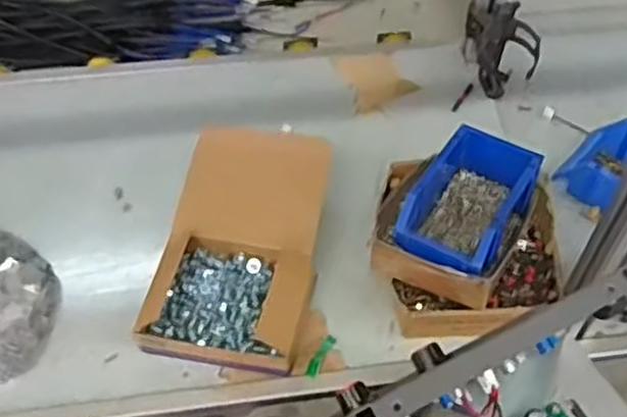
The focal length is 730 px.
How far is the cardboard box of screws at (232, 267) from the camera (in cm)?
82.7
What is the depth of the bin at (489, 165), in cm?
79.1
